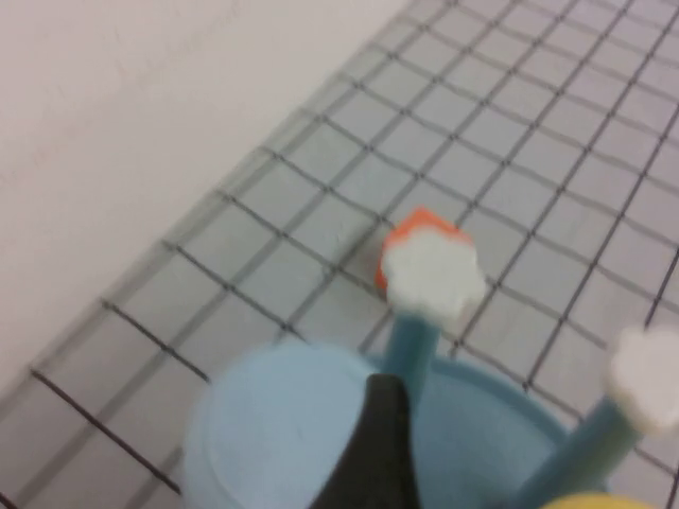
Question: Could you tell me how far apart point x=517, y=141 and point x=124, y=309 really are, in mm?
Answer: 369

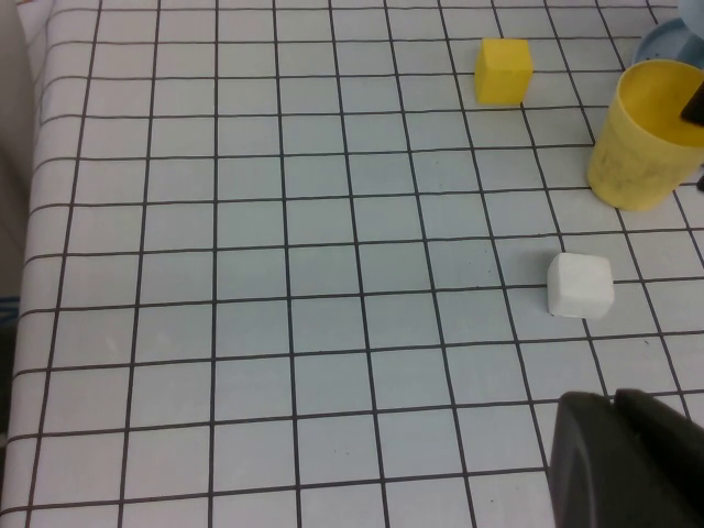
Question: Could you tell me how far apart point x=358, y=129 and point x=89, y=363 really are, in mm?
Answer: 311

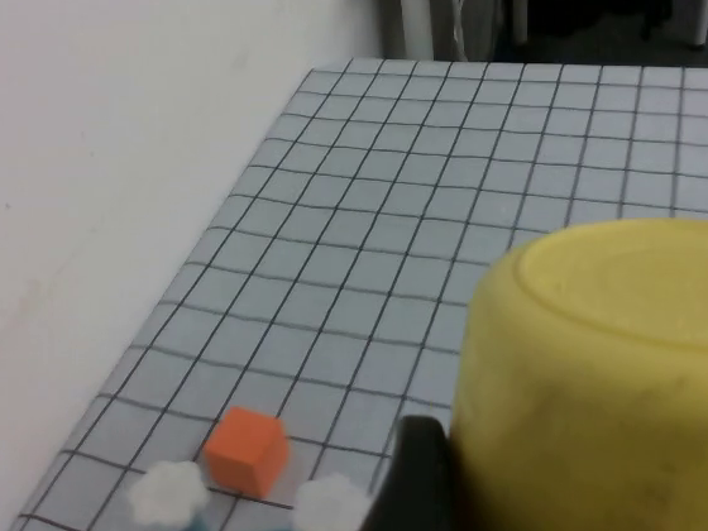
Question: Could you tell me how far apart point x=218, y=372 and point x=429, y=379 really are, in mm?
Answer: 187

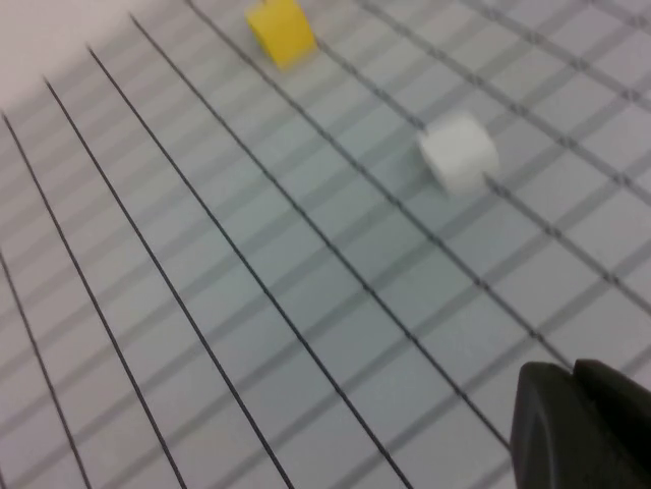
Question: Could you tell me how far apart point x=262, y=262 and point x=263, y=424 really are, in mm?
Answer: 130

